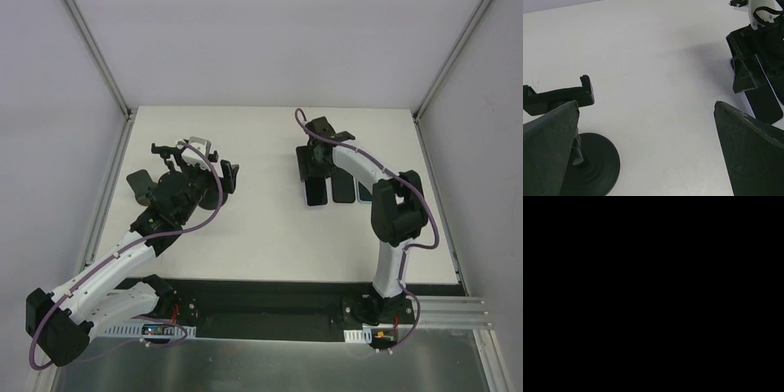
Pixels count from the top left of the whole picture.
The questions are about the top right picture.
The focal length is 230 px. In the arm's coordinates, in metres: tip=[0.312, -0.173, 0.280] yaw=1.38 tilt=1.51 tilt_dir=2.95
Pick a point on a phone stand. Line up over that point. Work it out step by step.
Phone stand: at (556, 100)
Spot straight below the gripper: (636, 189)
Error right in the image ≈ -0.088 m
Error up in the image ≈ 0.048 m
Image right, in the arm's axes = (cos(yaw), sin(yaw)) = (cos(1.38), sin(1.38)) = (0.190, 0.982)
Image up, in the arm's axes = (-sin(yaw), cos(yaw)) = (-0.982, 0.190)
Move = error right * image right + error up * image up = -0.088 * (0.190, 0.982) + 0.048 * (-0.982, 0.190) = (-0.064, -0.077) m
New position = tip + move = (0.312, -0.173) + (-0.064, -0.077) = (0.248, -0.250) m
Distance to move = sqrt((-0.064)^2 + (-0.077)^2) = 0.100 m
Lined up before moving (within 0.02 m)? 0.100 >= 0.02, so no
